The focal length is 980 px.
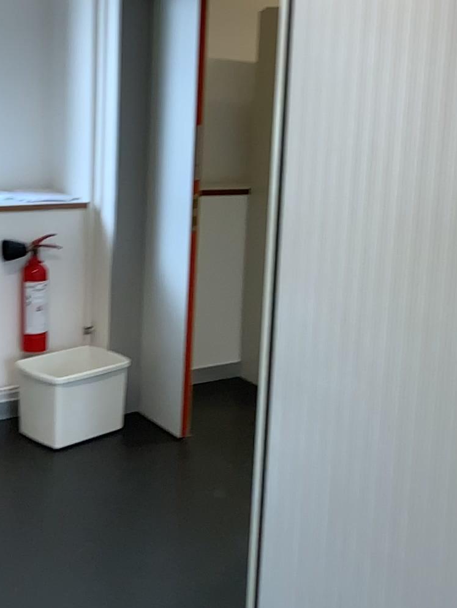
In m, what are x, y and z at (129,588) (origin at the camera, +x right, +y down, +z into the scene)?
(-0.30, 0.87, 3.13)

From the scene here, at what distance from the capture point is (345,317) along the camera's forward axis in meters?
2.39

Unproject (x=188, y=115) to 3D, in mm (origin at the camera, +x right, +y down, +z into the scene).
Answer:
(-165, -781, 4026)

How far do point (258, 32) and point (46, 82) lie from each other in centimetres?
104

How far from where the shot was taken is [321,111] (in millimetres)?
2393

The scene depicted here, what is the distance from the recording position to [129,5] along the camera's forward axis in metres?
4.20

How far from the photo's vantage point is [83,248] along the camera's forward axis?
4.53 metres

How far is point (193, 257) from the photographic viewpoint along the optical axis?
4797mm

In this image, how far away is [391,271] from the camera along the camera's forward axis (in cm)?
222

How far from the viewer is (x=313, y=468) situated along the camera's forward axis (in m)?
2.57

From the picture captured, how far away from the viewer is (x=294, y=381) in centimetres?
262

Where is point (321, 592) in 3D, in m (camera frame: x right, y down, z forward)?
(0.24, 0.74, 2.58)

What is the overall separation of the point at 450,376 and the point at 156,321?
7.81 ft

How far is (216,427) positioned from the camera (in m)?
4.49
